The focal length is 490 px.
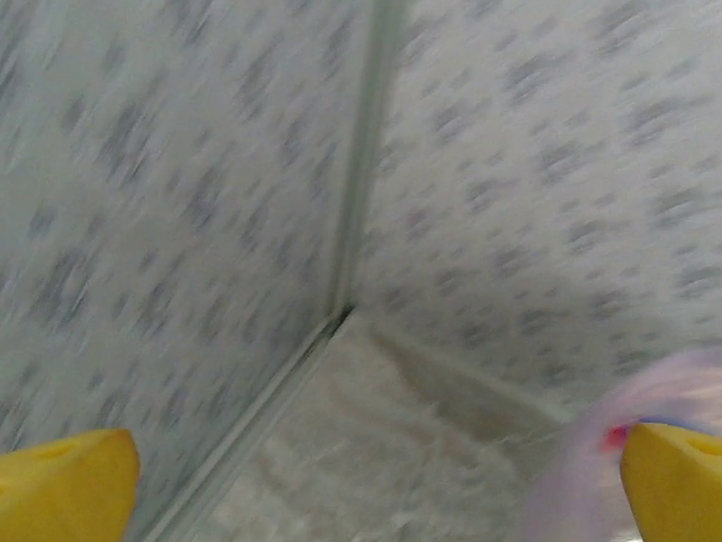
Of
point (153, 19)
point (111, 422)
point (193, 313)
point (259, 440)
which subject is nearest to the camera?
point (153, 19)

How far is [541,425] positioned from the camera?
0.598 metres

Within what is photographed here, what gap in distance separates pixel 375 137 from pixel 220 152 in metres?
0.239

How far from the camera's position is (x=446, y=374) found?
63.7 cm

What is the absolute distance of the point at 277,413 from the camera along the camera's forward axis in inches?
21.98

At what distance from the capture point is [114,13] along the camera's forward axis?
0.715 ft

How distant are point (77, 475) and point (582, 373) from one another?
62.4cm

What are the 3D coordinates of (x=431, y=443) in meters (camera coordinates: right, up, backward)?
(0.081, -0.197, -0.557)

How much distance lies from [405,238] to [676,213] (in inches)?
11.42

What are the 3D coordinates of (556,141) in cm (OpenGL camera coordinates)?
(18.8, 12.5, -46.5)

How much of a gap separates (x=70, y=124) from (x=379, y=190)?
399 mm

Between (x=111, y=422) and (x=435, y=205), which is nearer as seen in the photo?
(x=111, y=422)

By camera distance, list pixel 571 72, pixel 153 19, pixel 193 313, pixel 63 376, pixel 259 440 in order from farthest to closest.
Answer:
pixel 259 440, pixel 571 72, pixel 193 313, pixel 63 376, pixel 153 19

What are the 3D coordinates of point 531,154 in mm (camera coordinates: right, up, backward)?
(170, 116, -483)

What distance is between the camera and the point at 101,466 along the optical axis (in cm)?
8.4

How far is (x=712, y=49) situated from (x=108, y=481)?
0.481 m

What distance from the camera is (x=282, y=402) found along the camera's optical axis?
1.880 feet

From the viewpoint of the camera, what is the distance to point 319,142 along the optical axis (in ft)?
1.550

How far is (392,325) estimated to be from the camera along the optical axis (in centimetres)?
69.4

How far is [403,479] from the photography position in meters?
0.519

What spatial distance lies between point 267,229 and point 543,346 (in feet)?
1.233

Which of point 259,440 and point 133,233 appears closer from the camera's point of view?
point 133,233

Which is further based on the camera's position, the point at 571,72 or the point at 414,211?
the point at 414,211
